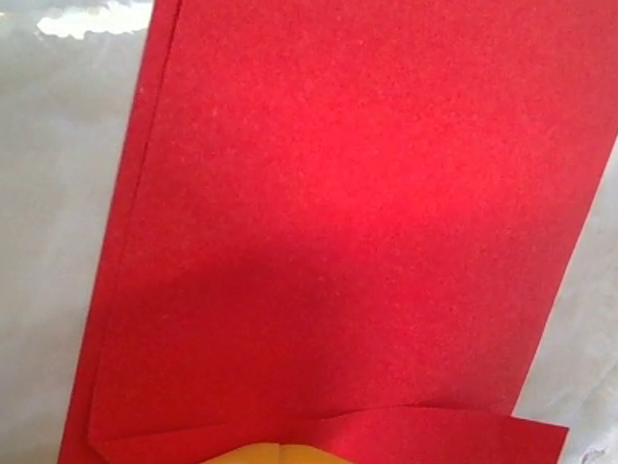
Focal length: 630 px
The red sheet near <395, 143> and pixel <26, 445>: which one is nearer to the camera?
pixel <26, 445>
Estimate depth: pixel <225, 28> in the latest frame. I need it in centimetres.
7
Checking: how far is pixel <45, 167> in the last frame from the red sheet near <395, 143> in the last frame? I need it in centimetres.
5
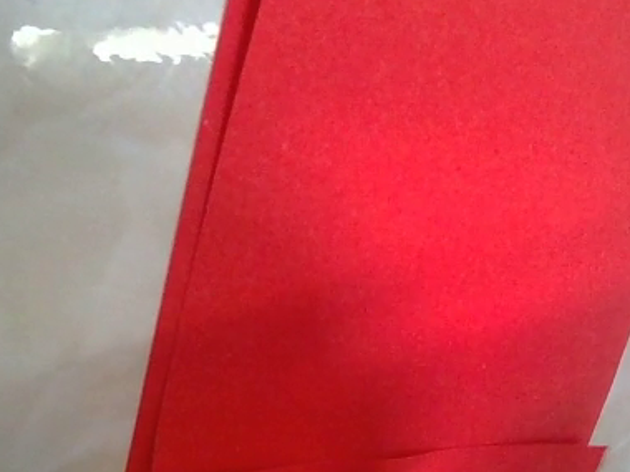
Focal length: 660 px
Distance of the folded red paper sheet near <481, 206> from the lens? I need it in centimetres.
9
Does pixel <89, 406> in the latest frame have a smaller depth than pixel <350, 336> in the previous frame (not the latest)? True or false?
True.
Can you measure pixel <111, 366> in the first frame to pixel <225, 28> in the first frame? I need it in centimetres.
4
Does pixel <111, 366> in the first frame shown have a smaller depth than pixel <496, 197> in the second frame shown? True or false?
True.
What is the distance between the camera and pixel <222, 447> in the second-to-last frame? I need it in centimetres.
8
